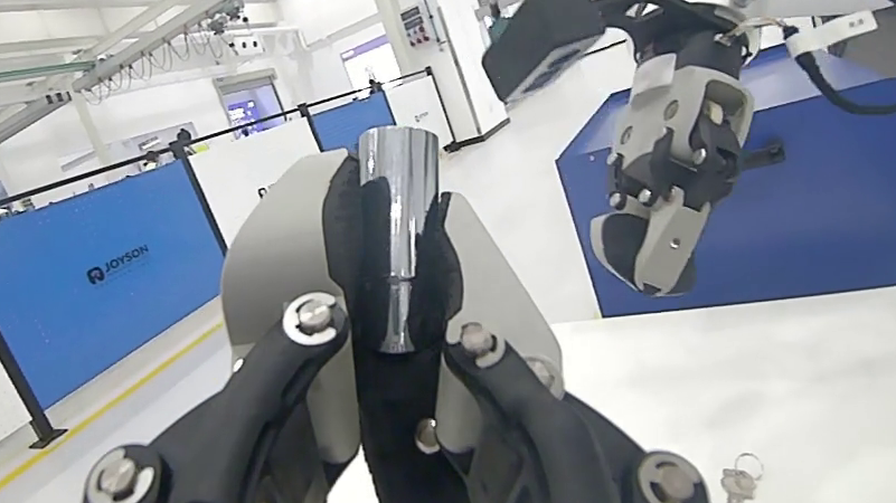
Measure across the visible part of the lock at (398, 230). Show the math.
True span: about 5.0 cm
Opposite edges: (398, 125), (398, 352)
Span in the image = 352 - 125 = 227 px
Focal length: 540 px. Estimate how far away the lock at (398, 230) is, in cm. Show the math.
Depth = focal length * true span / span in the image = 540 * 5.0 / 227 = 11.9 cm
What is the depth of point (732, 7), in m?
0.292
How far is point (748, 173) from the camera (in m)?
0.655
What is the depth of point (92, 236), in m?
2.961
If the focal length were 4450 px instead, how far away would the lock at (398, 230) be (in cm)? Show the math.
Depth = focal length * true span / span in the image = 4450 * 5.0 / 227 = 98.0 cm
